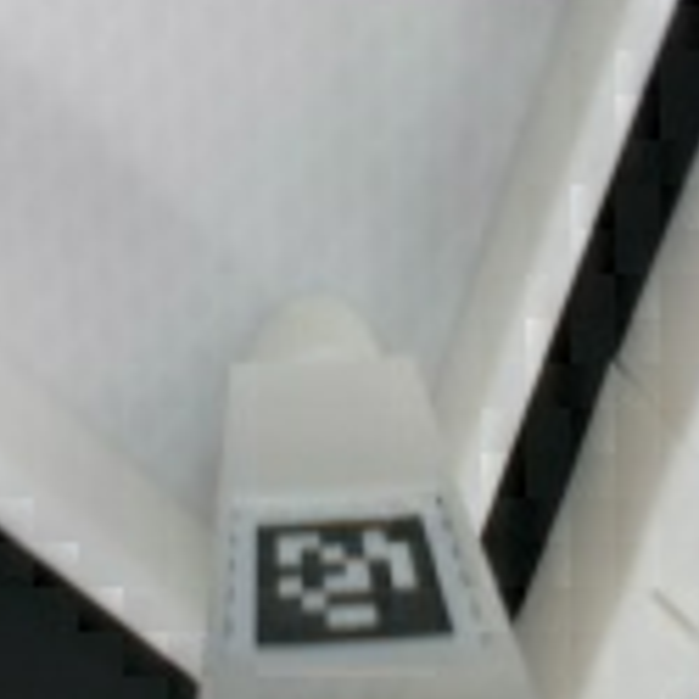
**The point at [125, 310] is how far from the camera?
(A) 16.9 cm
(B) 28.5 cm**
(A) 16.9 cm

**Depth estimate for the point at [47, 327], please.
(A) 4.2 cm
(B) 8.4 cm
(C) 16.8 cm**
(C) 16.8 cm

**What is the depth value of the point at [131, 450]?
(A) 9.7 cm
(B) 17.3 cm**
(B) 17.3 cm

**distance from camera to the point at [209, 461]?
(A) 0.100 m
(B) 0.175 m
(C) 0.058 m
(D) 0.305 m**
(B) 0.175 m

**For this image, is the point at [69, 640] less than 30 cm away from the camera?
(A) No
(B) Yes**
(B) Yes

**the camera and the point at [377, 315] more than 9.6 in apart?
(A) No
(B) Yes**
(A) No

